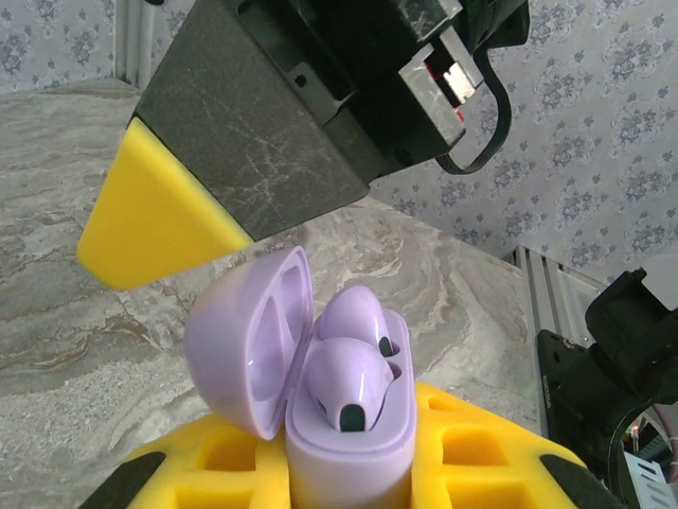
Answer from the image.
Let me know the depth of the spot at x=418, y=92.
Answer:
9.9 centimeters
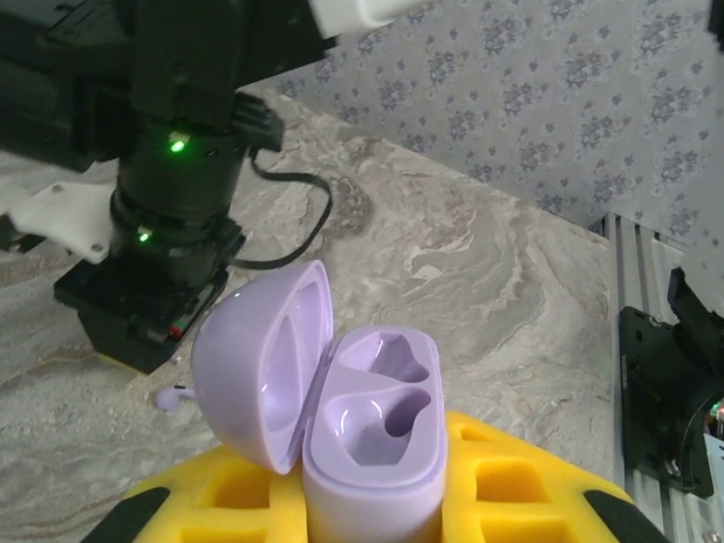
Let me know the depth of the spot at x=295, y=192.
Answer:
52.0 centimeters
